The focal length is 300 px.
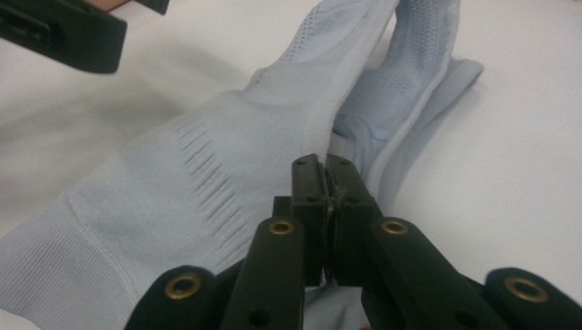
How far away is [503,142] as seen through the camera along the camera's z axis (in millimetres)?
201

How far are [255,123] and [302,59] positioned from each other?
0.196ft

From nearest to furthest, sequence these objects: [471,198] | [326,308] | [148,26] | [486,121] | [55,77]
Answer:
[326,308] → [471,198] → [486,121] → [55,77] → [148,26]

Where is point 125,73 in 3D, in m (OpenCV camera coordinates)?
(-0.155, -0.087, 0.280)

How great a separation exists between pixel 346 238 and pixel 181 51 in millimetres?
278

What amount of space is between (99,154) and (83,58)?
11.4 centimetres

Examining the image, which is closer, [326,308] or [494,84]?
[326,308]

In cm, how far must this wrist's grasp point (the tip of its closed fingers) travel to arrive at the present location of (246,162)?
6.3

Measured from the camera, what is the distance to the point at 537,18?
0.891ft

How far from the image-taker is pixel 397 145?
187mm

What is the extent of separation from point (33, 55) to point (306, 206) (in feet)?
1.241

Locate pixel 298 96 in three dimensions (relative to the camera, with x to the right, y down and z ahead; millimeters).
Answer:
(5, -41, 177)

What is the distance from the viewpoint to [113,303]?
0.142 meters

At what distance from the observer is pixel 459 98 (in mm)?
226

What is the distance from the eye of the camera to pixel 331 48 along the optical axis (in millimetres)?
193

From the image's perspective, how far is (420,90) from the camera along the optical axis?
199 mm

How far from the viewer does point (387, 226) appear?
7.4 cm

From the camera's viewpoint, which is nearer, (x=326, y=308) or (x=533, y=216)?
(x=326, y=308)

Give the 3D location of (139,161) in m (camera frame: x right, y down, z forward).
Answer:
(-0.089, -0.002, 0.176)

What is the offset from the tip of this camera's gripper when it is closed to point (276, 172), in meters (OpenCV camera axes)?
(-0.016, -0.005, 0.045)

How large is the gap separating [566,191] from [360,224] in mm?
178

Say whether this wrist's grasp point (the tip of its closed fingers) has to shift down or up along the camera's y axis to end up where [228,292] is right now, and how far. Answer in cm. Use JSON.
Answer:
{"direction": "down", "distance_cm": 1.9}

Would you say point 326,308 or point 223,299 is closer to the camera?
point 223,299

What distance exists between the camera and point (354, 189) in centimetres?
8.7

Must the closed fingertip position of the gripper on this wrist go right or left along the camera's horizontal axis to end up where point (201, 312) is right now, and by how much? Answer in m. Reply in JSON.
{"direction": "left", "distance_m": 0.024}

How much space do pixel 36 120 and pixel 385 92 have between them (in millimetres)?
289

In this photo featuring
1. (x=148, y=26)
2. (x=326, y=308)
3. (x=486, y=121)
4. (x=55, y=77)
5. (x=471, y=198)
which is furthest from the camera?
(x=148, y=26)
